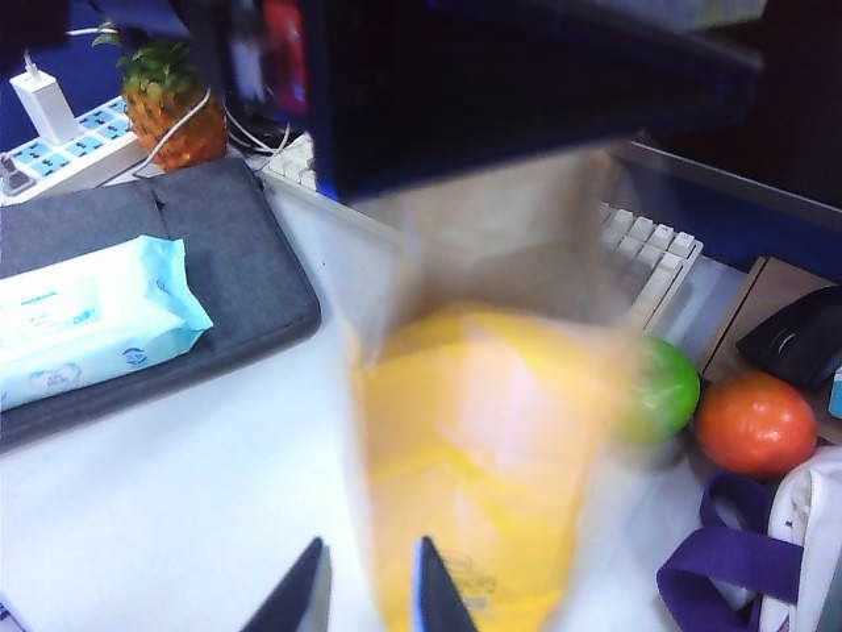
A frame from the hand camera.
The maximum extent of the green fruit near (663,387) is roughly 7.2 cm.
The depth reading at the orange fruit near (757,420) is 40.2 cm.
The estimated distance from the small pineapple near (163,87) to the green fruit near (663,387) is 55.7 cm.
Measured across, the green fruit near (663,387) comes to 4.7 cm.
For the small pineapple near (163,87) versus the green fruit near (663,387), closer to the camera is the green fruit.
